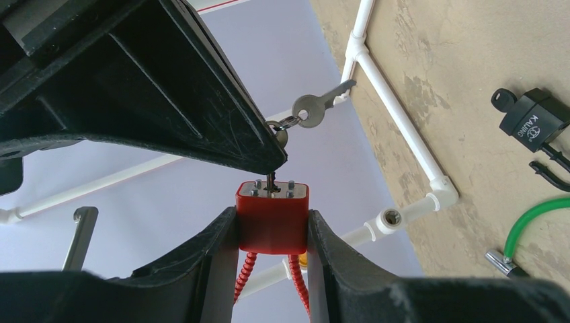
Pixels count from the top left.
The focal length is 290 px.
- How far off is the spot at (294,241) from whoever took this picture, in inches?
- 5.1 in.
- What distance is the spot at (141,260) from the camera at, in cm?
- 70.5 cm.
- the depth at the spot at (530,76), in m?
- 0.318 m.
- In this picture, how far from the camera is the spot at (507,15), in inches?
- 12.5 in.
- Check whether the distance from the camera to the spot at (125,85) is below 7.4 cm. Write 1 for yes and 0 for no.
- 0
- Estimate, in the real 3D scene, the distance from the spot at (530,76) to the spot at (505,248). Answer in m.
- 0.253 m.
